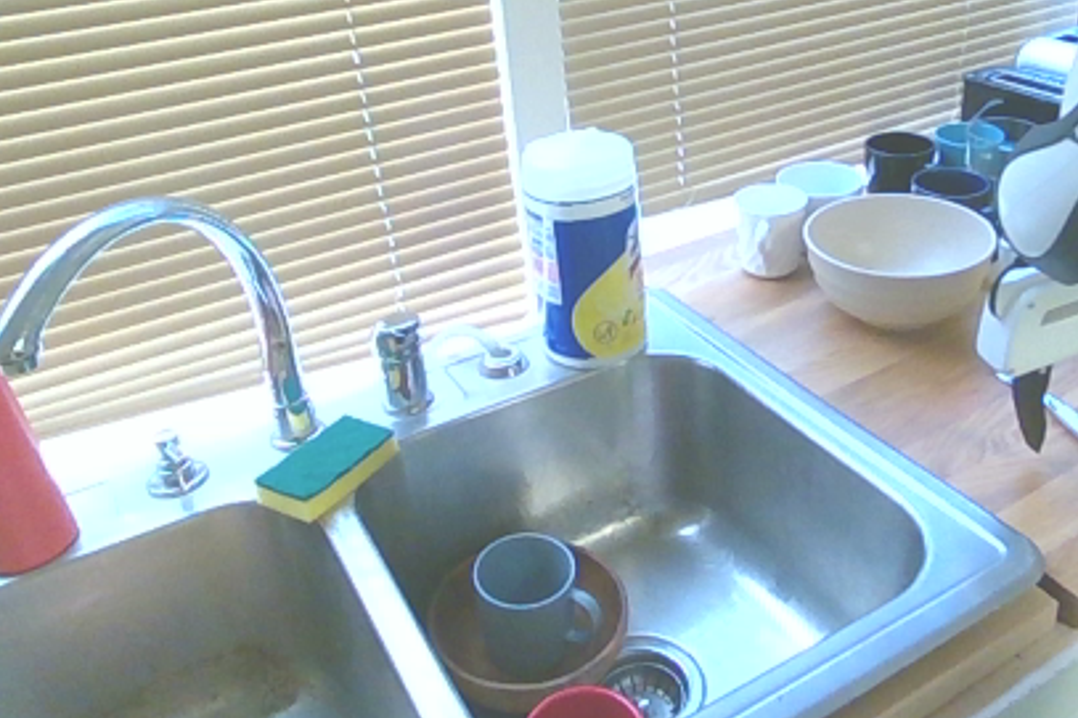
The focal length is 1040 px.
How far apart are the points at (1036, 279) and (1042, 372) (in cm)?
8.7
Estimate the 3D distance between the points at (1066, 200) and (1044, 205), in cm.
1.5
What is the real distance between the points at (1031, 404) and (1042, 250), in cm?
23.5
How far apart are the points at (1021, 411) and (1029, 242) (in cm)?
25.6
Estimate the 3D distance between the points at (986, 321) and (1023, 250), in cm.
14.5
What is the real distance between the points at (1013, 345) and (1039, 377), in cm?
5.9
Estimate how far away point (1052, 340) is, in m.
0.782
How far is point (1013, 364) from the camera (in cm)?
77.5
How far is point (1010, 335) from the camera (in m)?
0.762
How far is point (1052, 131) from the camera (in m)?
0.623
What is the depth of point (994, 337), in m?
0.773
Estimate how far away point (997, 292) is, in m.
0.759
